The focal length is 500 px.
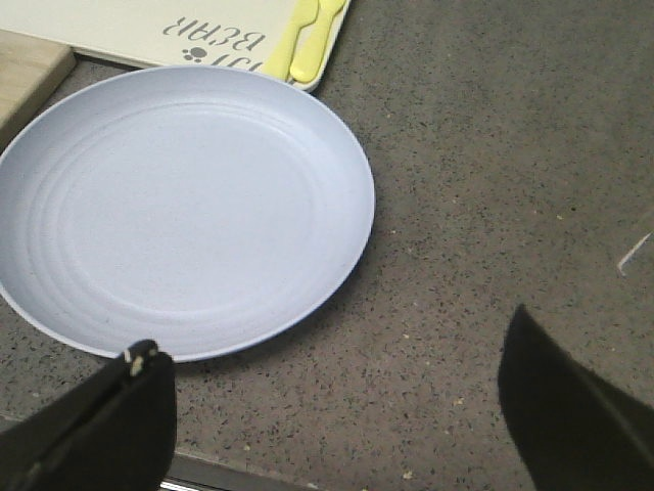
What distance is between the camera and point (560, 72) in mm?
455

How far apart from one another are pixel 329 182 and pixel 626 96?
11.52 inches

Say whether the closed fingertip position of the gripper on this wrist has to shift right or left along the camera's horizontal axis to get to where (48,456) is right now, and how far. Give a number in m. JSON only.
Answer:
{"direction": "left", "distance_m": 0.041}

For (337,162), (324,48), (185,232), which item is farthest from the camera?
(324,48)

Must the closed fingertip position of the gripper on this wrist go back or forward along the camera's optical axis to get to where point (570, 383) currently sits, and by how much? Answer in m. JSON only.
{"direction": "back", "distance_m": 0.029}

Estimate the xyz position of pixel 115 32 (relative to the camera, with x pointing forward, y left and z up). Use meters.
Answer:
(0.428, 0.175, 0.169)

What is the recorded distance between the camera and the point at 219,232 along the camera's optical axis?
0.32 meters

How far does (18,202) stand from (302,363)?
7.71 inches

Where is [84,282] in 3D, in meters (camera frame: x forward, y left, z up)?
(0.293, 0.138, -0.028)

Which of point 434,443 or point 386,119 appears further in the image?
point 386,119

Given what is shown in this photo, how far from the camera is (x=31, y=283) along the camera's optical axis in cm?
27.6

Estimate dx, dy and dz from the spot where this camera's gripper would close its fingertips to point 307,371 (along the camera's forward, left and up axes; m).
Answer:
(0.157, 0.012, -0.043)

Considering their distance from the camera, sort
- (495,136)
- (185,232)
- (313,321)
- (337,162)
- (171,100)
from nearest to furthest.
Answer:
(313,321), (185,232), (337,162), (171,100), (495,136)

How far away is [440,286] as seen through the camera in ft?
1.02

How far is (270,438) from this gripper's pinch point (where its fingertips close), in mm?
156

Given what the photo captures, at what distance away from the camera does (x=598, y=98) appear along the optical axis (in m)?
0.44

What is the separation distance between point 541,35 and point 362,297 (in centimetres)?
34.7

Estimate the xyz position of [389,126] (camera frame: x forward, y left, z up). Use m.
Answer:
(0.395, -0.052, 0.084)

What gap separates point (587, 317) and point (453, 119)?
18.2cm

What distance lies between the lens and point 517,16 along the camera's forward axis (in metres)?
0.50

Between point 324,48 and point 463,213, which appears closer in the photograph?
point 463,213

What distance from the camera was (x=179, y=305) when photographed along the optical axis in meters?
0.29

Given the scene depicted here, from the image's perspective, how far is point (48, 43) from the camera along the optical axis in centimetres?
39.5

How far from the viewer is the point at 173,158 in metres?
0.35

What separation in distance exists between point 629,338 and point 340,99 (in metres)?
0.26

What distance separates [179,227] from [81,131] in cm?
10.0

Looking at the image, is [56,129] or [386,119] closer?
[56,129]
